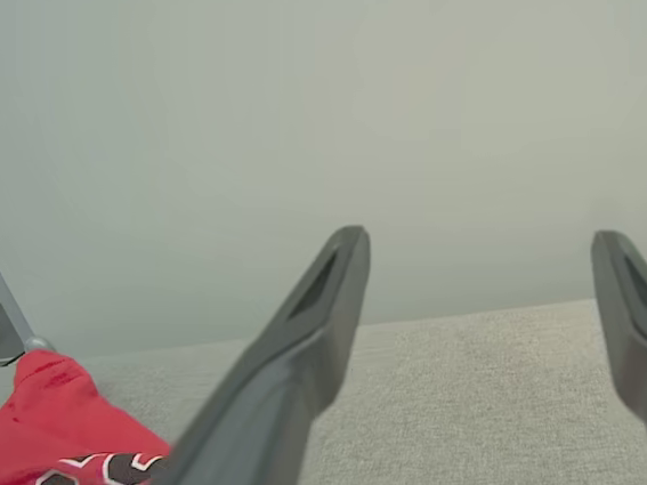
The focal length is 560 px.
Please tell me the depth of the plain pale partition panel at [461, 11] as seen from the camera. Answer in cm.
About 47.5 centimeters
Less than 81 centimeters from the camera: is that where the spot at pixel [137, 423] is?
Yes
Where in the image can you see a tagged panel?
Not visible
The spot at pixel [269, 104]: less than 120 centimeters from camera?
Yes
